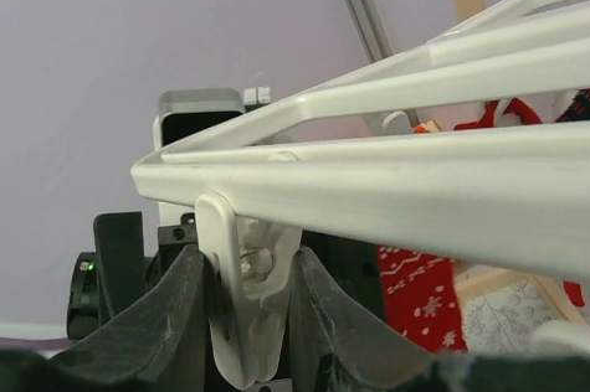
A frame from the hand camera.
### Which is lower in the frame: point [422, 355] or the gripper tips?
Point [422, 355]

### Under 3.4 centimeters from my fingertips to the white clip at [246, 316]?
Yep

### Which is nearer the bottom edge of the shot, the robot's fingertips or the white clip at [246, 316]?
The white clip at [246, 316]

